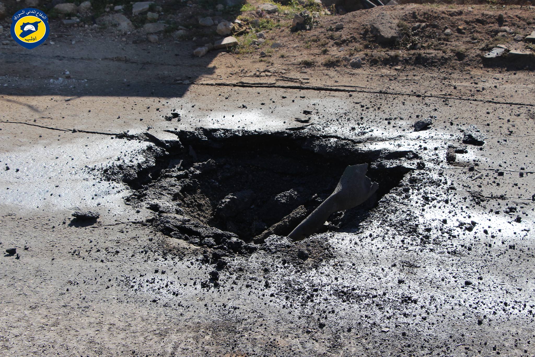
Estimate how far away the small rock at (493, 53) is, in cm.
655.5
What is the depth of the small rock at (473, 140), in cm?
461.3
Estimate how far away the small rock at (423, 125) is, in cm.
482.4
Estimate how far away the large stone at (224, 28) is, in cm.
798.0
